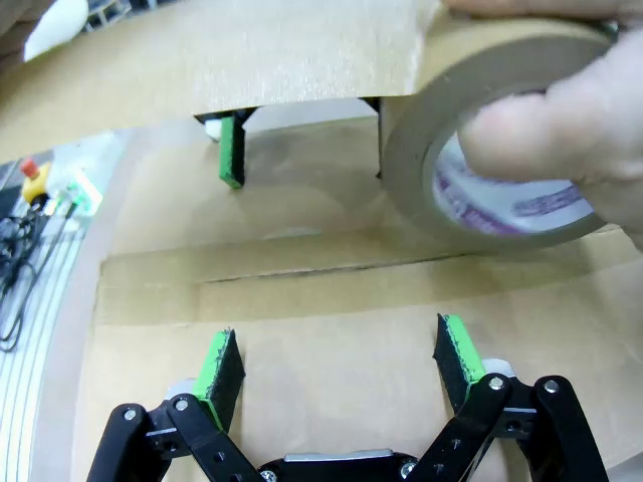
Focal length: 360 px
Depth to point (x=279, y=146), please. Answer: Approximately 24.4 cm.
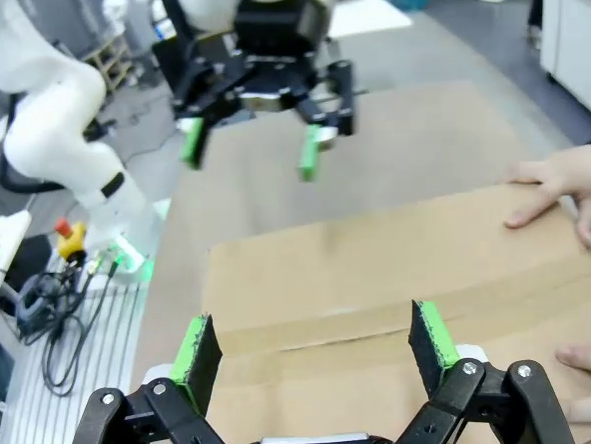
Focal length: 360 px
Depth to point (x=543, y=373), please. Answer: Approximately 7.7 cm.
